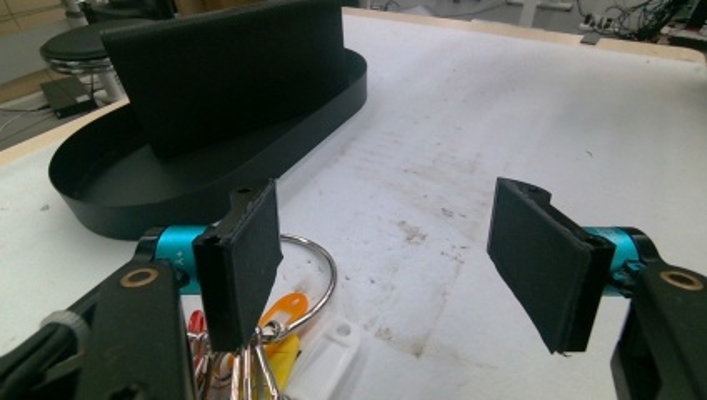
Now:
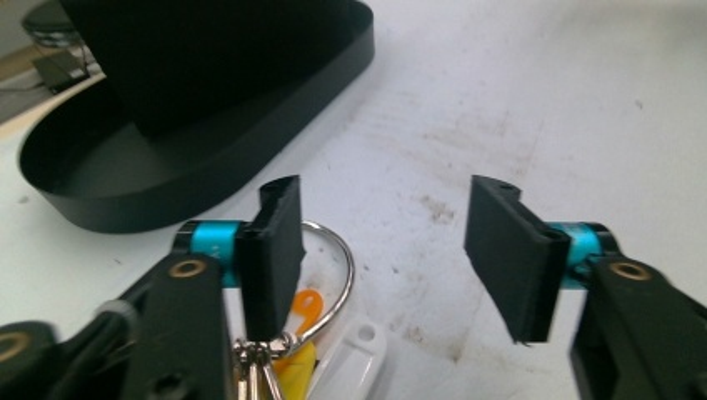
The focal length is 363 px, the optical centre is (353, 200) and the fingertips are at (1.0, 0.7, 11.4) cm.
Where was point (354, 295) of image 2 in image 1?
[335, 299]
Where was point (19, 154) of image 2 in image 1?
[49, 164]
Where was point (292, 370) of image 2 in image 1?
[278, 357]
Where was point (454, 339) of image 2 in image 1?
[417, 338]
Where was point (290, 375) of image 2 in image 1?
[276, 361]
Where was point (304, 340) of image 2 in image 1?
[290, 330]
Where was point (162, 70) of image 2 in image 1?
[180, 100]
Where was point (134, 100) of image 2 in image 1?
[152, 125]
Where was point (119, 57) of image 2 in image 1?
[144, 86]
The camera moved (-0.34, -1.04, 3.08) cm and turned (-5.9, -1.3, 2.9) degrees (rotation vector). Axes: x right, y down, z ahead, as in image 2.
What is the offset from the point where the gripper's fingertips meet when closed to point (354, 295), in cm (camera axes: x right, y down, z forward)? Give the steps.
Same point in image 1: (335, 299)
Lens distortion: small
With the camera's turn undone = (335, 299) rotated by (5.9, 1.3, -2.9) degrees = (348, 260)
Shift in y = 260 − 295 = -35 px
Pixels from centre = 260 − 200 = 60 px
Depth = (focal length × move down − pixels from centre × move ahead) ÷ shift = (363 × (-1.04) − 60 × 3.08) ÷ (-35) = (-377.52 − 184.8) ÷ (-35) = -562.32 ÷ (-35) = 16.1 cm
Right of the camera = (x − centre x) × depth ÷ focal length = (354 − 353) × 16.1 ÷ 363 = 0.0 cm
Down from the camera = (y − centre y) × depth ÷ focal length = (295 − 200) × 16.1 ÷ 363 = 4.2 cm
Offset = (right, down, depth) − fingertips = (0.0, 4.2, 16.1) − (1.0, 0.7, 11.4) = (-1.0, 3.5, 4.7) cm
Would closing now pinch that exact spot? no
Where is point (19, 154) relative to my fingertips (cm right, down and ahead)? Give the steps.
Same point in image 1: (49, 164)
Lens distortion: small
With the camera's turn undone = (49, 164) rotated by (5.9, 1.3, -2.9) degrees = (56, 142)
Shift in x = 56 − 19 = 37 px
Pixels from centre = 56 − 353 = -297 px
Depth = (focal length × move right − pixels from centre × move ahead) ÷ shift = (363 × (-0.34) − (-297) × 3.08) ÷ 37 = (-123.42 − (-914.76)) ÷ 37 = 791.34 ÷ 37 = 21.4 cm
Right of the camera ≈ -19.9 cm
Down from the camera ≈ -2.7 cm
Offset = (right, down, depth) − fingertips = (-19.9, -2.7, 21.4) − (1.0, 0.7, 11.4) = (-20.9, -3.4, 10.0) cm
Would closing now pinch that exact spot? no
